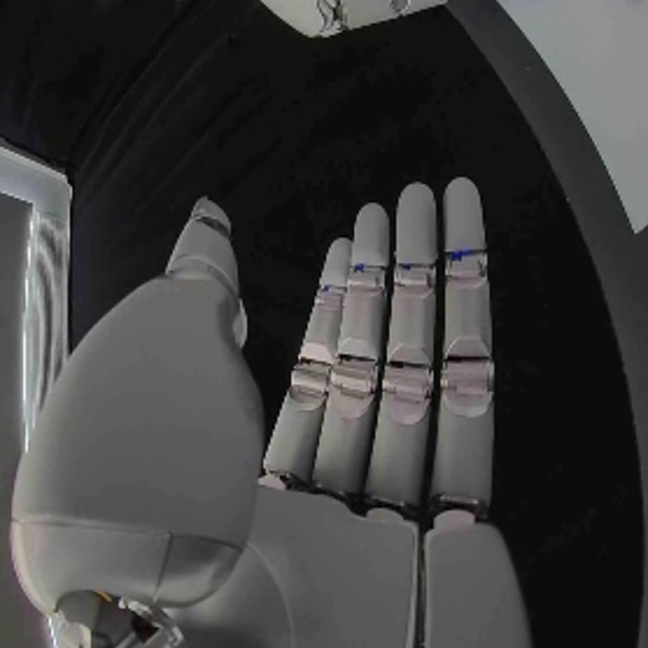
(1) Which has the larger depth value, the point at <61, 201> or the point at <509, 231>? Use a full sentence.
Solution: Depth comparison of the point at <61, 201> and the point at <509, 231>: the farther is the point at <61, 201>.
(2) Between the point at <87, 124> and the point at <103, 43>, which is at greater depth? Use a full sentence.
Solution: Checking the point at <87, 124> against the point at <103, 43>, the farther from the camera turns out to be the point at <87, 124>.
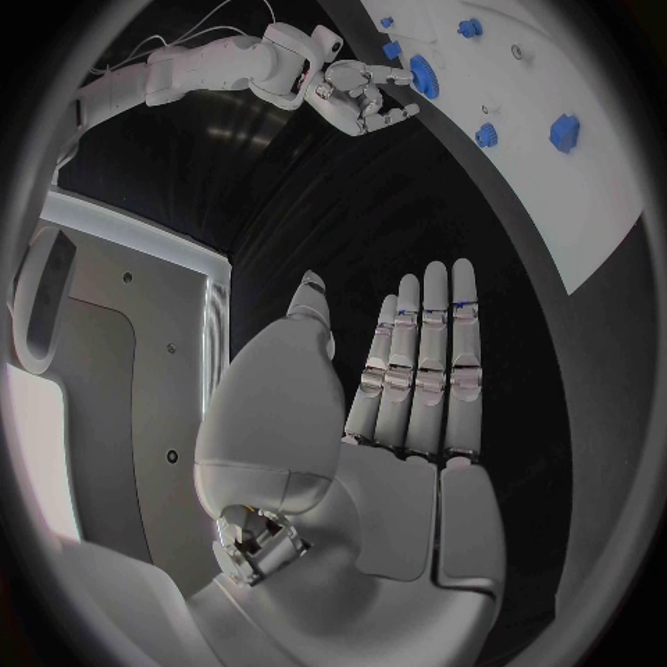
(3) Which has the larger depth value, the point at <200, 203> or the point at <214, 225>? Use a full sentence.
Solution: Depth comparison of the point at <200, 203> and the point at <214, 225>: the farther is the point at <214, 225>.
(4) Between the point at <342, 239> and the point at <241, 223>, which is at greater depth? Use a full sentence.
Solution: Checking the point at <342, 239> against the point at <241, 223>, the farther from the camera turns out to be the point at <241, 223>.
